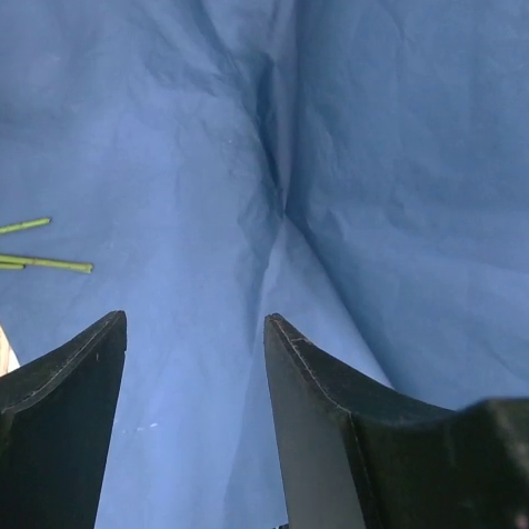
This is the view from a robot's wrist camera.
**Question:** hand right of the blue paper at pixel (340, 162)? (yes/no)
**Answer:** No

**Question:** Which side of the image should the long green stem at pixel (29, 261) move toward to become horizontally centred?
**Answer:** right

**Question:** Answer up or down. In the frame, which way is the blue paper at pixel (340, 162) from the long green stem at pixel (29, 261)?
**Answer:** up

